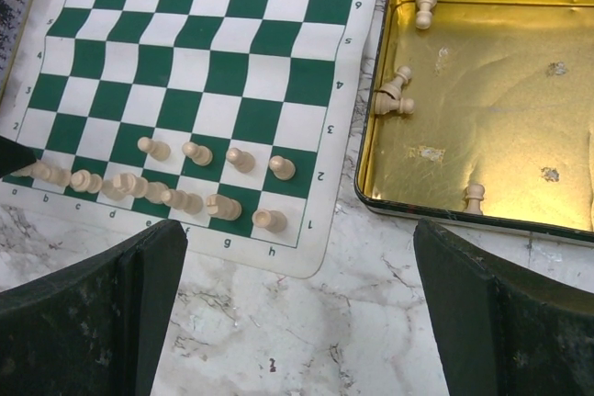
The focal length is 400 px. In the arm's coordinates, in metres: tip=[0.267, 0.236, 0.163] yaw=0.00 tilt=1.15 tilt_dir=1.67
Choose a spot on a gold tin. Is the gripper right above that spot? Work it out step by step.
Gold tin: pixel (543, 60)
Spot straight below the gripper: (350, 255)
Offset right in the picture ~ 0.144 m
Offset up in the picture ~ 0.132 m
Picture right, in the arm's axes = (cos(yaw), sin(yaw)) = (cos(0.00), sin(0.00)) = (1.000, 0.000)
Picture up, in the arm's axes = (-sin(yaw), cos(yaw)) = (0.000, 1.000)
Move = offset right * picture right + offset up * picture up = 0.144 * (1.000, 0.000) + 0.132 * (0.000, 1.000) = (0.144, 0.132) m
Target = tip + move = (0.267, 0.236) + (0.144, 0.132) = (0.411, 0.368) m
Length of the move = sqrt(0.144**2 + 0.132**2) = 0.195 m
Lined up (within 0.02 m)? 0.195 >= 0.02, so no
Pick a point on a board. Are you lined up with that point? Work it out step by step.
Board: pixel (199, 49)
Spot straight below the gripper: (350, 255)
Offset right in the picture ~ -0.123 m
Offset up in the picture ~ 0.178 m
Picture right, in the arm's axes = (cos(yaw), sin(yaw)) = (cos(0.00), sin(0.00)) = (1.000, 0.000)
Picture up, in the arm's axes = (-sin(yaw), cos(yaw)) = (0.000, 1.000)
Move = offset right * picture right + offset up * picture up = -0.123 * (1.000, 0.000) + 0.178 * (0.000, 1.000) = (-0.123, 0.178) m
Target = tip + move = (0.267, 0.236) + (-0.123, 0.178) = (0.144, 0.414) m
Length of the move = sqrt((-0.123)**2 + 0.178**2) = 0.216 m
Lined up (within 0.02 m)? 0.216 >= 0.02, so no
